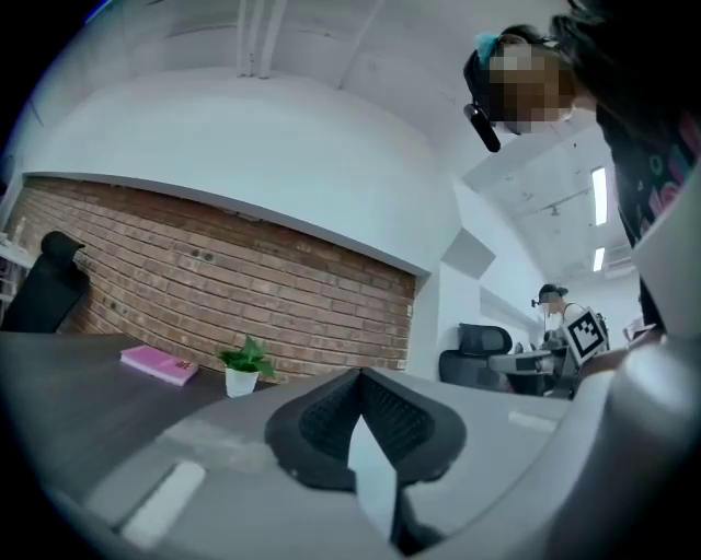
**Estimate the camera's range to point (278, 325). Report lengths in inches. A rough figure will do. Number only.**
25

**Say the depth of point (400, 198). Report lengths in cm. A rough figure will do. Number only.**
89

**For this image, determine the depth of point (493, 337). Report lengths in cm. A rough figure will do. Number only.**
70

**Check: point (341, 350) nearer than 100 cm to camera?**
yes

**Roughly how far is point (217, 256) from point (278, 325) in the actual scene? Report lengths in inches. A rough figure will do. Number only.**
16

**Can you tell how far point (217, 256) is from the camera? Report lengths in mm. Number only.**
581

